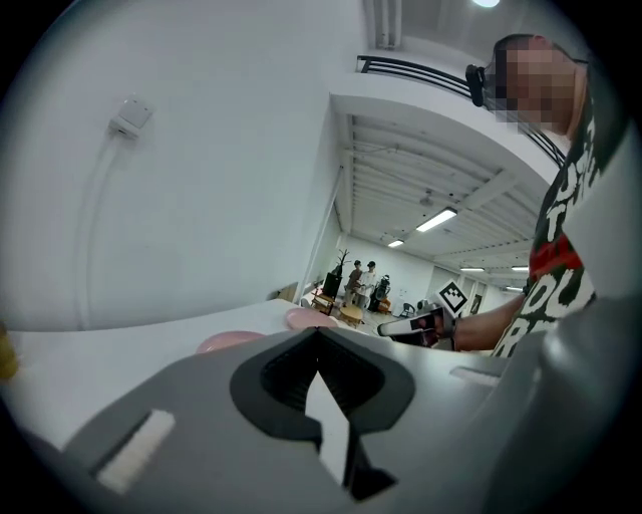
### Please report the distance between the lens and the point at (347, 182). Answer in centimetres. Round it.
About 239 cm

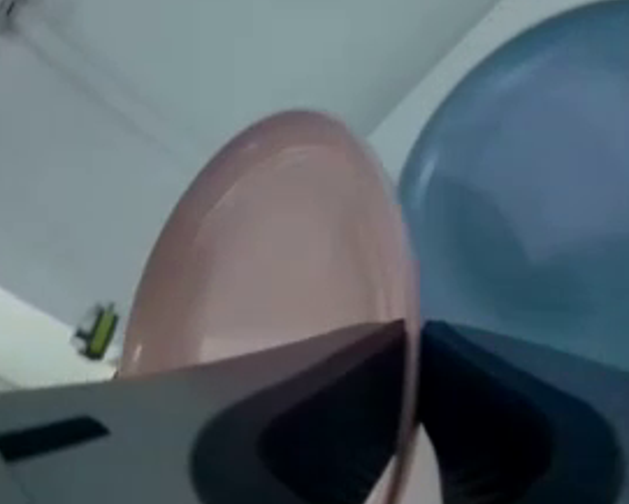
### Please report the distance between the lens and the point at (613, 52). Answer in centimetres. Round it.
About 15 cm

